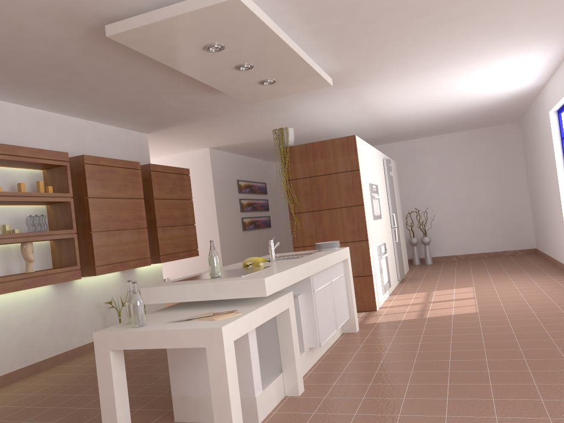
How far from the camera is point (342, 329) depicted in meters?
4.61

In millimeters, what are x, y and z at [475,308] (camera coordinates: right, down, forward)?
(1985, 994, 5023)

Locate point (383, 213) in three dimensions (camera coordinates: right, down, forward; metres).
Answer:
(1.40, 0.03, 6.78)

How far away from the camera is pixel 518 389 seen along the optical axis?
2.76 m

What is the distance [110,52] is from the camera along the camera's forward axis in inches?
143

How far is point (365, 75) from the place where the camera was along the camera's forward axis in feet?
16.3

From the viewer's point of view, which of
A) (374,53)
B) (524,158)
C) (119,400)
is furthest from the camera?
(524,158)

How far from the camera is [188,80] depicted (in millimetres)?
4486

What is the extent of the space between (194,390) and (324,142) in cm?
351

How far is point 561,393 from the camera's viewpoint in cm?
263

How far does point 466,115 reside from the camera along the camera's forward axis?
313 inches

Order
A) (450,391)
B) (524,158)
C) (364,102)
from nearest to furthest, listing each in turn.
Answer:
(450,391)
(364,102)
(524,158)

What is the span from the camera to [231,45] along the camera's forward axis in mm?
3404

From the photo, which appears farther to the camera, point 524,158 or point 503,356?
point 524,158

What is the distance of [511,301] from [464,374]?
2430mm

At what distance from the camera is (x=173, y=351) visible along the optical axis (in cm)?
287

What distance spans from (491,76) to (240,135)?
11.6 ft

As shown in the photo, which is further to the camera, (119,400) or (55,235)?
(55,235)

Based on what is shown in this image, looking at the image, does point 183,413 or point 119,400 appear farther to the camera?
point 183,413

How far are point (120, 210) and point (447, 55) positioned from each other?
3665mm

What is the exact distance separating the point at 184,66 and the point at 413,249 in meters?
7.03

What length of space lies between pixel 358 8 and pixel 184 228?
12.7ft

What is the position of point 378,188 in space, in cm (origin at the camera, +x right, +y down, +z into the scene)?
(129, -31, 656)
